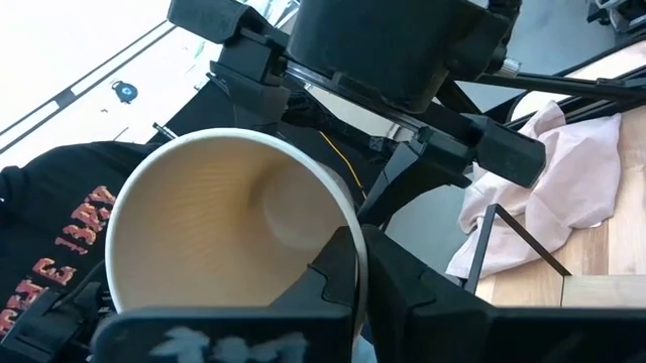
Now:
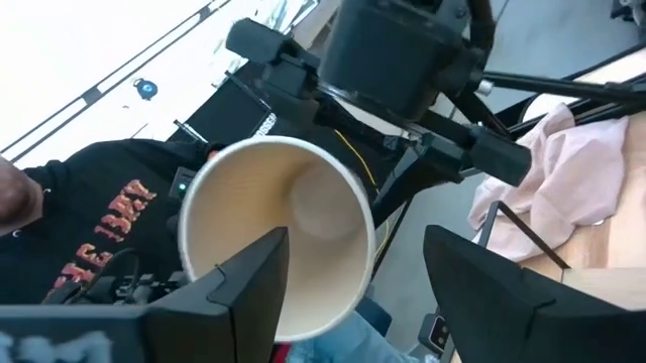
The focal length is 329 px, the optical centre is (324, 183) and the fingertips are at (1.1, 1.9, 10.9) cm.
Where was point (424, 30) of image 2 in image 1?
out of view
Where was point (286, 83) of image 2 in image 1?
[246, 65]
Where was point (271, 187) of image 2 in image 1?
[230, 192]
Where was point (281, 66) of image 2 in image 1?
[240, 44]
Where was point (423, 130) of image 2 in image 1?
[419, 124]
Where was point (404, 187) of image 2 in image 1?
[402, 189]
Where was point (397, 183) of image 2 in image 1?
[393, 184]
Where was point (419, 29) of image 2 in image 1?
out of view
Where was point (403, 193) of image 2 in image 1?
[400, 196]
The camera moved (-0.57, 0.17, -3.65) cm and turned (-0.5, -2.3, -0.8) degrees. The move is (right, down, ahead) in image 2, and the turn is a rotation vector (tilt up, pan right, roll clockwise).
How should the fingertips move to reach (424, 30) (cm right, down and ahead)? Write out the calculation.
Match in image 1: out of view, so can't triangulate
Estimated depth ≈ 12.6 cm
Right of the camera = (x - centre x) · depth / focal length = (424 - 324) · 12.6 / 329 = 3.8 cm
Down from the camera = (y - centre y) · depth / focal length = (30 - 183) · 12.6 / 329 = -5.9 cm
From the fingertips = (right, down, depth) - fingertips = (3.8, -5.9, 12.6) - (1.1, 1.9, 10.9) = (2.7, -7.8, 1.7) cm
Between the fingers? no
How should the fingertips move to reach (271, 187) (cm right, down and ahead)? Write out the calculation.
Match in image 1: (230, 192)
Lens distortion: small
Corrected for the turn = (230, 192) rotated by (0.5, 2.3, 0.8) degrees = (244, 188)
Disparity in x = 244 - 271 = -27 px
Pixels from centre = 244 - 324 = -80 px
Depth = (focal length · move right - pixels from centre · move ahead) / disparity = (329 · (-0.57) - (-80) · (-3.65)) / (-27) = (-187.53 - 292) / (-27) = -479.53 / (-27) = 17.8 cm
Right of the camera = (x - centre x) · depth / focal length = (271 - 324) · 17.8 / 329 = -2.9 cm
Down from the camera = (y - centre y) · depth / focal length = (187 - 183) · 17.8 / 329 = 0.2 cm
From the fingertips = (right, down, depth) - fingertips = (-2.9, 0.2, 17.8) - (1.1, 1.9, 10.9) = (-4.0, -1.7, 6.9) cm
Between the fingers? no
